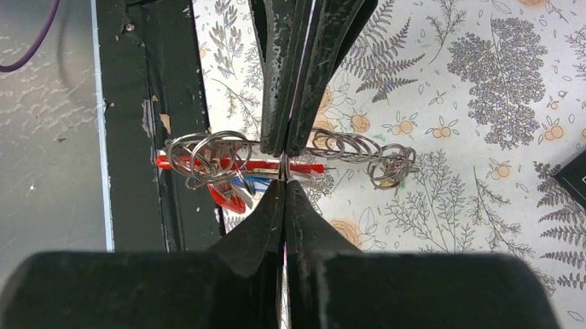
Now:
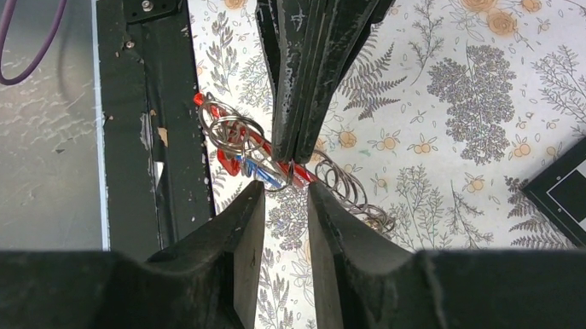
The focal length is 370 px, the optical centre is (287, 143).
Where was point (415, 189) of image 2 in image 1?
[434, 177]
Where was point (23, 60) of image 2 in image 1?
[22, 46]
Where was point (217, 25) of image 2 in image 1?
[220, 4]
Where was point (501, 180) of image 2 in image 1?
[529, 166]
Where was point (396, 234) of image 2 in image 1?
[413, 225]
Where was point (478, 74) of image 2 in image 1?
[504, 50]
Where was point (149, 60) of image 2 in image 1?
[150, 43]
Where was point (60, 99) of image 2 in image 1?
[60, 86]
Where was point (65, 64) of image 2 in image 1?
[64, 49]
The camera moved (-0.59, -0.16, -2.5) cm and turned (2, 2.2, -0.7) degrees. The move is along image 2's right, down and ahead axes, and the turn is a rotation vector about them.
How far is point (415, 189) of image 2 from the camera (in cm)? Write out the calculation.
In image 1: (434, 177)
Lens distortion: small
Without the rotation = (434, 177) rotated by (-2, -2.2, 0.7) degrees = (418, 191)
Parallax in x = 418 - 415 = 3 px, too small to triangulate
Estimated depth ≈ 37.3 cm
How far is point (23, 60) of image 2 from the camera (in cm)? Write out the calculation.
In image 1: (22, 46)
Lens distortion: small
Without the rotation = (22, 46) rotated by (-2, -2.2, 0.7) degrees = (4, 54)
Parallax in x = 4 - 23 = -19 px
Pixels from centre = 4 - 287 = -283 px
Depth = (focal length × move right - pixels from centre × move ahead) / parallax = (370 × (-0.59) - (-283) × (-2.5)) / (-19) = (-218.3 - 707.5) / (-19) = -925.8 / (-19) = 48.7 cm
